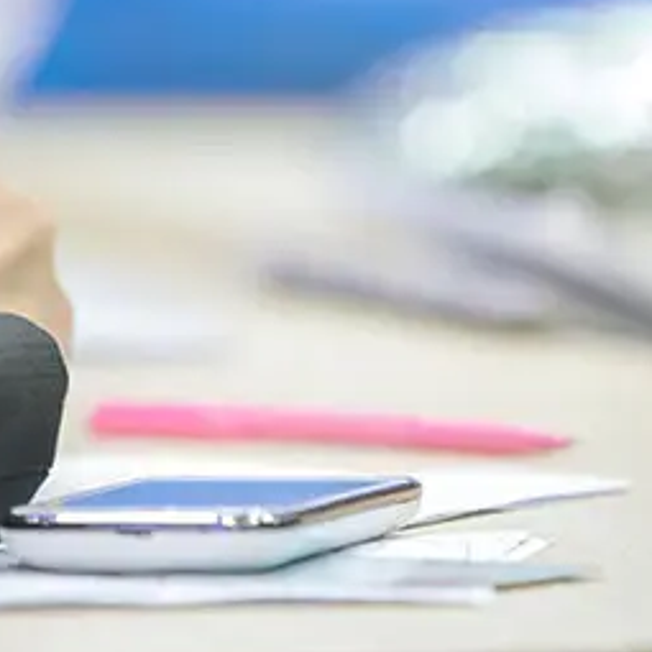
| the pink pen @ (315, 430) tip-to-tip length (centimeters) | 15 |
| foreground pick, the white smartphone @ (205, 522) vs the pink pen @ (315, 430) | white smartphone |
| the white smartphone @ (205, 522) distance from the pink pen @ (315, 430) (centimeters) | 26 |
